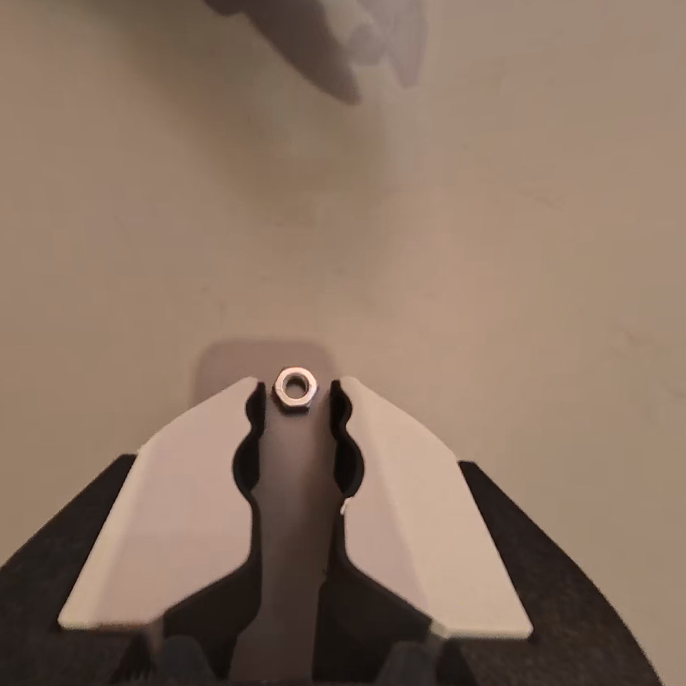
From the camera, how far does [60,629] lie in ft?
0.169

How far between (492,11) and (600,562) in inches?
8.40

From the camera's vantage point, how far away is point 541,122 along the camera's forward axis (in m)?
0.194

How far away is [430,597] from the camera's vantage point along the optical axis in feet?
0.205

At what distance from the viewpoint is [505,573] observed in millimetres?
68

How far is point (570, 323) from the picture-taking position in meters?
0.165

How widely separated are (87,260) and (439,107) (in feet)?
0.477

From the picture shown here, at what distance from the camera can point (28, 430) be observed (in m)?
0.134

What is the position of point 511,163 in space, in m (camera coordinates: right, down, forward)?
(0.061, -0.063, 0.186)

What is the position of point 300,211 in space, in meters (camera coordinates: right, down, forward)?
(-0.017, -0.046, 0.172)

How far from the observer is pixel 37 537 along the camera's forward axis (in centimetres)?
6.5

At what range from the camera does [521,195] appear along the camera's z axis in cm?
18.2

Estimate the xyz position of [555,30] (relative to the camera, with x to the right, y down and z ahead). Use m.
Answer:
(0.082, -0.120, 0.209)

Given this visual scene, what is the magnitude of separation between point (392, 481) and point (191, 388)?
86 millimetres

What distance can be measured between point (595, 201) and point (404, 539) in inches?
6.28

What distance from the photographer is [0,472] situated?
0.128 metres
